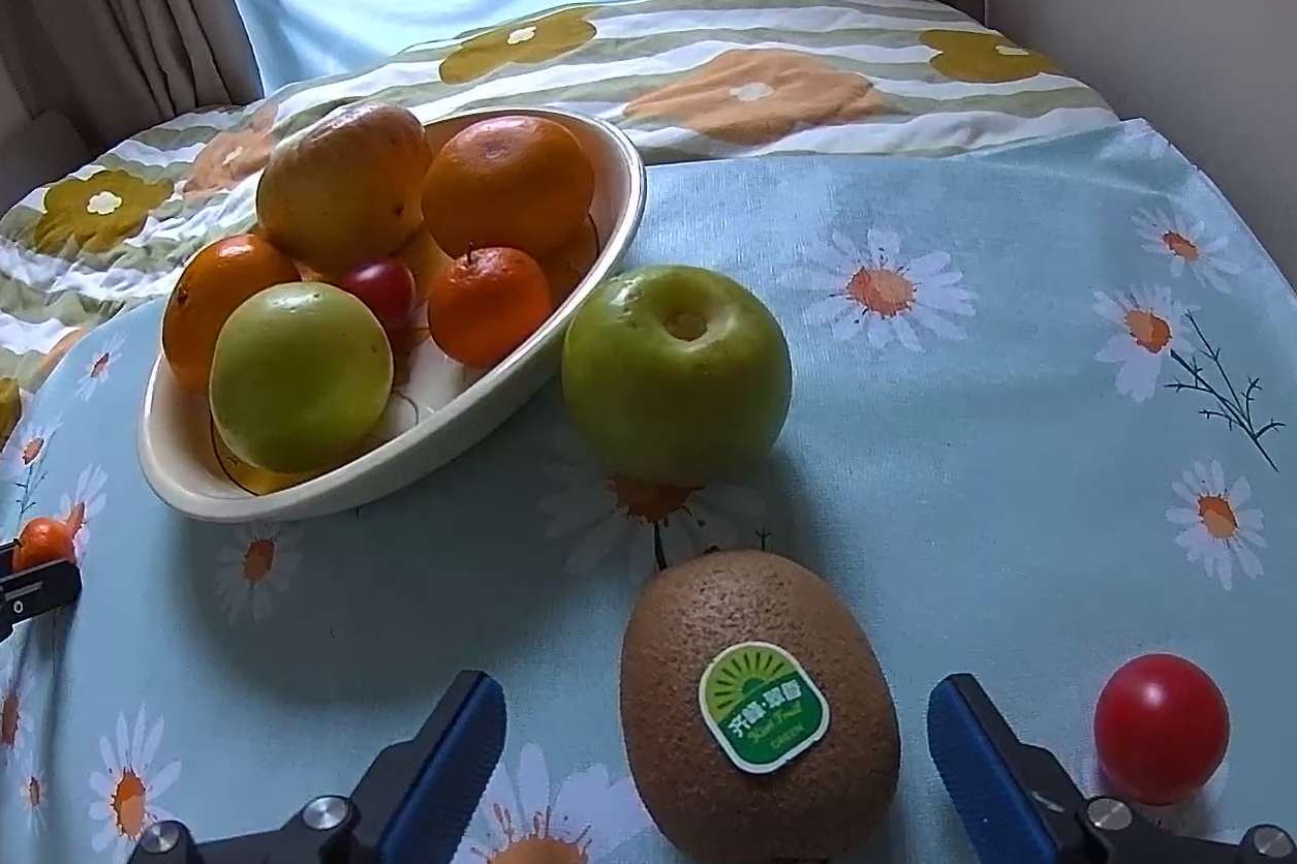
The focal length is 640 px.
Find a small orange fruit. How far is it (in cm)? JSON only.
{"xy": [489, 298], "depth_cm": 15.5}
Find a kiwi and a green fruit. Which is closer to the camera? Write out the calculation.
Kiwi: at (822, 797), depth: about 9.2 cm
Green fruit: at (672, 359), depth: about 12.0 cm
Comparison: 9.2 < 12.0
Closer to the camera: kiwi
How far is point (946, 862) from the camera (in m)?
0.111
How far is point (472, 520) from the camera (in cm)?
16.0
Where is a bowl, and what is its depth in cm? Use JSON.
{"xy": [460, 410], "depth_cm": 13.2}
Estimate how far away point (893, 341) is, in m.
0.177
